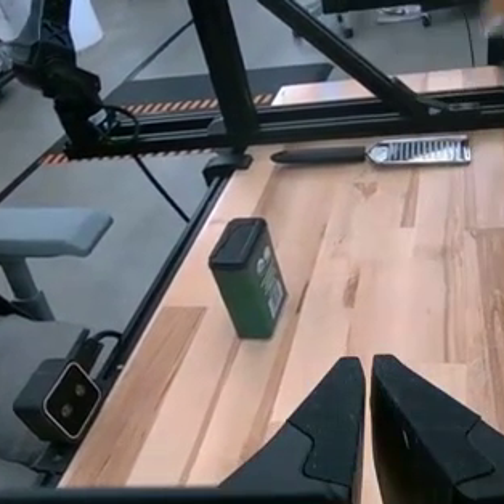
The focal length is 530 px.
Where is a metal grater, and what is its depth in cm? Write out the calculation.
Location: (427, 150)
Edges: (366, 152), (469, 149)
Size in the image = √((469 - 366)² + (152 - 149)²) = 103 px
Actual size ≈ 11.6 cm
Distance = focal length × actual size / size in the image = 530 × 11.6 / 103 = 59.7 cm
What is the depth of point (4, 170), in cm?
280.3
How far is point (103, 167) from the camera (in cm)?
260.4
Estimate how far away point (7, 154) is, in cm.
296.6
